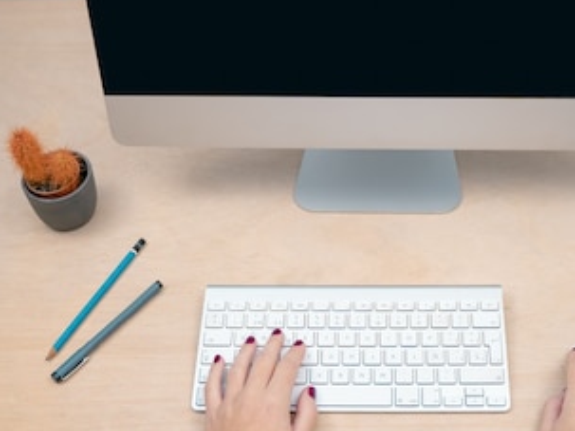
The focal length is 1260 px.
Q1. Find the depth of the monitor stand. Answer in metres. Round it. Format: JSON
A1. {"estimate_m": 1.3}

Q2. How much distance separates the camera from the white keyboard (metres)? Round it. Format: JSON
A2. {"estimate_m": 1.2}

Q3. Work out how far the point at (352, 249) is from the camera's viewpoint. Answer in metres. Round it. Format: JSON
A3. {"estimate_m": 1.3}

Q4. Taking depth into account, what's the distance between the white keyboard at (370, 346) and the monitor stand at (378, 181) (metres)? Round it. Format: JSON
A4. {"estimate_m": 0.2}

